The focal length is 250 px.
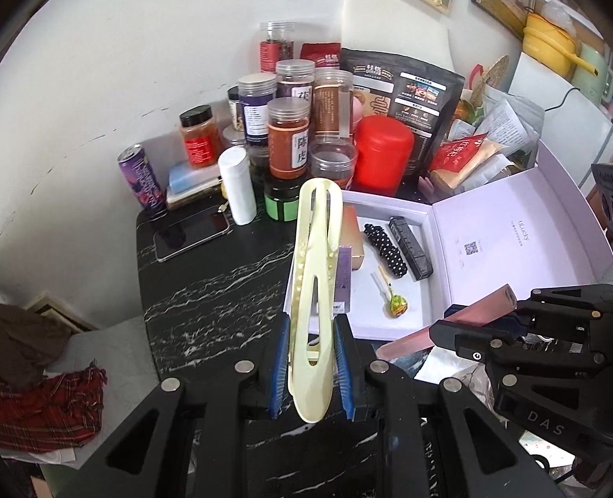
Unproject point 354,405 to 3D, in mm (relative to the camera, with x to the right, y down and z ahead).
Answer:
(15, 49, 64)

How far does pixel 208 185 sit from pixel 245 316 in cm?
26.7

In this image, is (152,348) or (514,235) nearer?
(514,235)

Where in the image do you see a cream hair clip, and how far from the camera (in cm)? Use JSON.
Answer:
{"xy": [314, 274], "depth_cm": 11.4}

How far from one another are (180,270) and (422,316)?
1.273 feet

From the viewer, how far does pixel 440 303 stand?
0.307 m

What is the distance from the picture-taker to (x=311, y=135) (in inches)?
13.60

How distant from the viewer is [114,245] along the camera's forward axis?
1.538 feet

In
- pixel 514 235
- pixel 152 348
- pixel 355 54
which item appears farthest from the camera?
pixel 355 54

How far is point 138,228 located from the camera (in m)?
0.414

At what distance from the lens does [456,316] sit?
12.5 centimetres

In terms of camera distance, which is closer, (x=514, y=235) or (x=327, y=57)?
(x=514, y=235)

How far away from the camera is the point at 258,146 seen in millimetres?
366

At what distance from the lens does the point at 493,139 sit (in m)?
0.407

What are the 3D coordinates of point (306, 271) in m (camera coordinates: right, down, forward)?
(0.000, 0.011, 0.114)

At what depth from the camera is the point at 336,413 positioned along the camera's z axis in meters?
0.254

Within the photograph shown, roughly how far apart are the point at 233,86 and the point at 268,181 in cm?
20.9

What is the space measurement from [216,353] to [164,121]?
40.5cm
